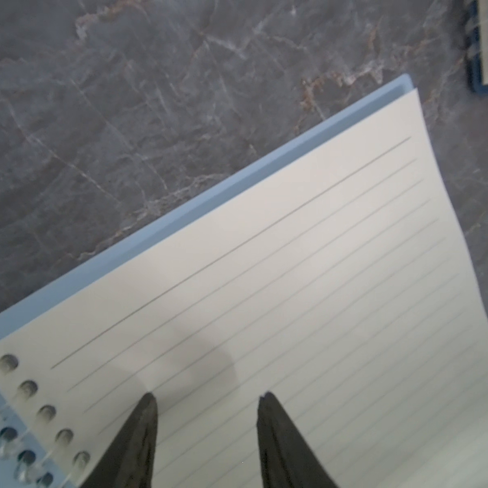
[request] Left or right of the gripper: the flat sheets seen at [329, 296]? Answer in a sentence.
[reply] The flat sheets seen at [329, 296] lie to the gripper's right.
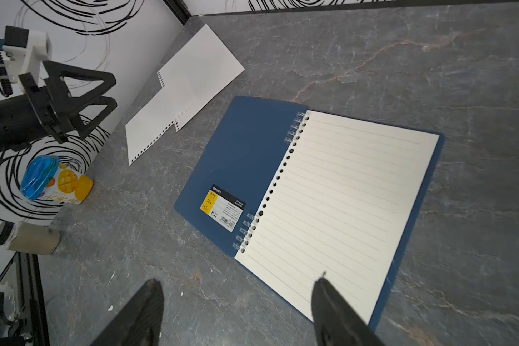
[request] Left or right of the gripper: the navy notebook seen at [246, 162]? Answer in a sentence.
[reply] The navy notebook lies to the gripper's right.
